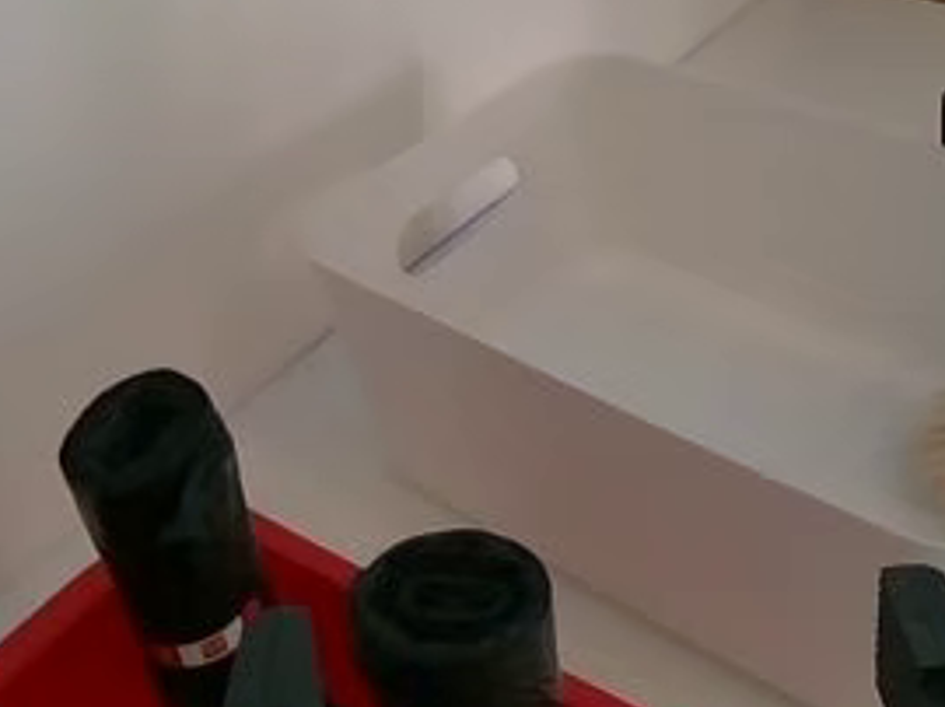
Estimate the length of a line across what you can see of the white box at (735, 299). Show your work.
True size ≈ 22.0 cm
Edge pixels: (622, 601), (808, 107)
Apparent size = √((808 − 622)² + (601 − 107)²) = 528 px
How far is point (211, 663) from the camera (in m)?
0.408
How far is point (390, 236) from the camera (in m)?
0.583
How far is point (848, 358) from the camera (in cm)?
62.0
